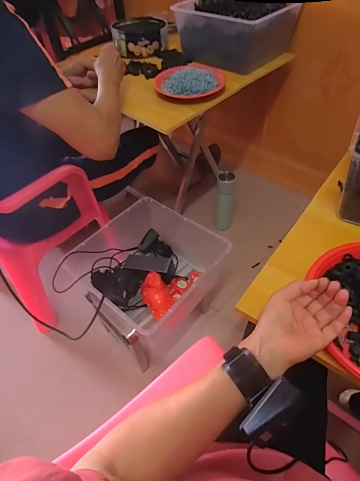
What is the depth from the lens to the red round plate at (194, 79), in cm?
89.3
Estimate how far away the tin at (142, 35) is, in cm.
109.6
